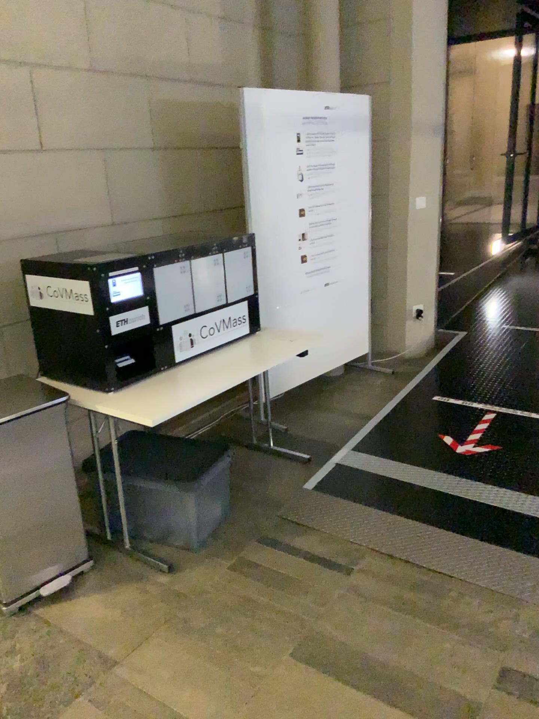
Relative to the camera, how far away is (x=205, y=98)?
382cm

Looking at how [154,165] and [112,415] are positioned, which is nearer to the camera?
[112,415]

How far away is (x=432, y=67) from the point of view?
4.25 metres

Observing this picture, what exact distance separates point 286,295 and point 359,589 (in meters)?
1.96

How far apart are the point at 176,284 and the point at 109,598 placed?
130 cm

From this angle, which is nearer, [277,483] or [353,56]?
[277,483]

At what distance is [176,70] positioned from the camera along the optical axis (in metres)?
3.57

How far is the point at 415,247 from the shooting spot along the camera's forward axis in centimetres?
453

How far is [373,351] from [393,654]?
2.99 metres

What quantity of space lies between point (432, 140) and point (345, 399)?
201 cm

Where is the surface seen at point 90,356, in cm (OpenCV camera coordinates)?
(-72, 2, 241)

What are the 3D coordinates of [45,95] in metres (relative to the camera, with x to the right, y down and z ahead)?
(-1.07, -1.23, 2.87)

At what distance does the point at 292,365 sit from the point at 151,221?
4.13 ft

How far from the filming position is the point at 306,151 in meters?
3.65

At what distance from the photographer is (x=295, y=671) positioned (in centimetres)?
189

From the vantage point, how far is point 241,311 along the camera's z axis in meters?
2.99

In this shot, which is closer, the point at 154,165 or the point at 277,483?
the point at 277,483

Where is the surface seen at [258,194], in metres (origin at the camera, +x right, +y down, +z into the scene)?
(-0.06, -0.90, 3.43)

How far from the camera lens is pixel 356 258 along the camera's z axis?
13.9 feet

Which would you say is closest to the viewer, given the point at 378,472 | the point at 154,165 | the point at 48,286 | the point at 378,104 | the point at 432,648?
the point at 432,648

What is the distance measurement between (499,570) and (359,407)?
5.55 feet

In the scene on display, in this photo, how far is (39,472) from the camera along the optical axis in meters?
2.23

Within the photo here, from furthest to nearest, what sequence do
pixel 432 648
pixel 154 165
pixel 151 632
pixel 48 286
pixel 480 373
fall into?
pixel 480 373 > pixel 154 165 > pixel 48 286 > pixel 151 632 > pixel 432 648
